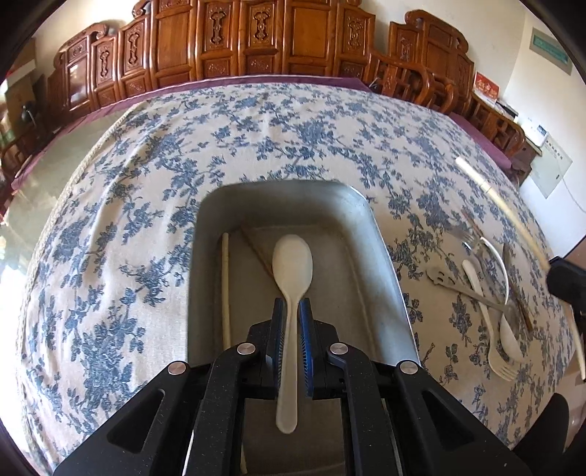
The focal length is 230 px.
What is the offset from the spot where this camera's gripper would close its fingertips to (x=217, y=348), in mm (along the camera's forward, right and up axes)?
(10, -52, -34)

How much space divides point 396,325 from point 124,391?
0.682 ft

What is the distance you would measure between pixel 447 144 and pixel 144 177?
58.7cm

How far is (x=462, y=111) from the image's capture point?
3.268 ft

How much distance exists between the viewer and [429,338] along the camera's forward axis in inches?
6.26

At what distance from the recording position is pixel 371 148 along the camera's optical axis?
30.8 cm

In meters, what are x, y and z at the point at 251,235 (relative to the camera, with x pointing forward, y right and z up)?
(0.197, -0.036, 0.012)

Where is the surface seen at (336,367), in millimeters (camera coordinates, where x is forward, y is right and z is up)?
(75, 16, -44)

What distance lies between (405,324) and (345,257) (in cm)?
9.1

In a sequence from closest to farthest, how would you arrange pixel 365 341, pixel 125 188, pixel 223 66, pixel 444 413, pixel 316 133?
pixel 444 413, pixel 365 341, pixel 125 188, pixel 316 133, pixel 223 66

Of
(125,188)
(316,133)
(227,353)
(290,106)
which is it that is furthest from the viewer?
(290,106)

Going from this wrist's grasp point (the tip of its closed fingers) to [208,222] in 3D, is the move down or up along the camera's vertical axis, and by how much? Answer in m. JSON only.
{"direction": "up", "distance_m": 0.055}

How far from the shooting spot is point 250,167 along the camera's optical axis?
255mm

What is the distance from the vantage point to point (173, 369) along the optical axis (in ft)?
0.213

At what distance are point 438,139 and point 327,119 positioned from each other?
269 millimetres

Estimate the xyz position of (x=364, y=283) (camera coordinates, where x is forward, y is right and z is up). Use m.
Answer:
(0.177, 0.059, -0.028)

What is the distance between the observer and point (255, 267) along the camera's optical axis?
18.2 cm

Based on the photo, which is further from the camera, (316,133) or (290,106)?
(290,106)

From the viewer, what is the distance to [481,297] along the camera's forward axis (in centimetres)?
17.6

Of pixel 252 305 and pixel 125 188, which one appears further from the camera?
pixel 125 188

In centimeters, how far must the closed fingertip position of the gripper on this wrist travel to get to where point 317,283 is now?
5.4

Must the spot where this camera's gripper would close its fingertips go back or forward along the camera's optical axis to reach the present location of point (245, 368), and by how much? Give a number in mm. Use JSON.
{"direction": "back", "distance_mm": 57}

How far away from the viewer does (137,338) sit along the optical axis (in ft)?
0.457

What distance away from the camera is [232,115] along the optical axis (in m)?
0.337

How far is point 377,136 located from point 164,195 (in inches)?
13.50

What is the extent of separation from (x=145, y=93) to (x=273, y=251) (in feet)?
4.156

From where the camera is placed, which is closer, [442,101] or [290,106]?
[290,106]
